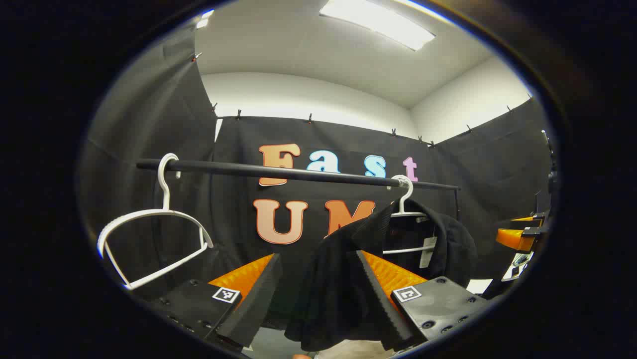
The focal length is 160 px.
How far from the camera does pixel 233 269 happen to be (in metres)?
0.76

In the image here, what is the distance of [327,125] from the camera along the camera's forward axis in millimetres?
1179

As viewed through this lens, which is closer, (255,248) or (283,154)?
(255,248)

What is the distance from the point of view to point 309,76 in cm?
197.4

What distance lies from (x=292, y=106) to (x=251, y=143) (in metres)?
1.06

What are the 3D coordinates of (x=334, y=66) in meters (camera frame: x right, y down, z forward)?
(0.242, -1.946, 1.769)

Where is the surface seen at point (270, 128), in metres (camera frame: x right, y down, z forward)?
(-0.349, -0.447, 1.075)

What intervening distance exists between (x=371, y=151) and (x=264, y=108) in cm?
136.3

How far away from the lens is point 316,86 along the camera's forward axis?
1.95 metres

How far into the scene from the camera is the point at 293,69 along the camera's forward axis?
1.84 m

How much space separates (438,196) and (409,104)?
91.55 inches

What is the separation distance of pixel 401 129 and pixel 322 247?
2.46 metres

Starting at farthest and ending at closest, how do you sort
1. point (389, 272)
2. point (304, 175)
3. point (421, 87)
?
point (421, 87)
point (304, 175)
point (389, 272)

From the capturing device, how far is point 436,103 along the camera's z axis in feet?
5.63

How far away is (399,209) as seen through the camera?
0.29m

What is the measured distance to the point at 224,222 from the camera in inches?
32.70

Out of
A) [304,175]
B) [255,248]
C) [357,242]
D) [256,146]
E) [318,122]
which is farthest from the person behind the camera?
[318,122]

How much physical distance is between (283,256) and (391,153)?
115.6 centimetres

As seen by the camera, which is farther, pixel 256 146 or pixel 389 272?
pixel 256 146

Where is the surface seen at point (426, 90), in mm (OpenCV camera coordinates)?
(1933, -1834, 1875)

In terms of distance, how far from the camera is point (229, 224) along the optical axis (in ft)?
2.79

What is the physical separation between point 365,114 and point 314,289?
228.0cm

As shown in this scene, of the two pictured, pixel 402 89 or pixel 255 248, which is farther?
pixel 402 89
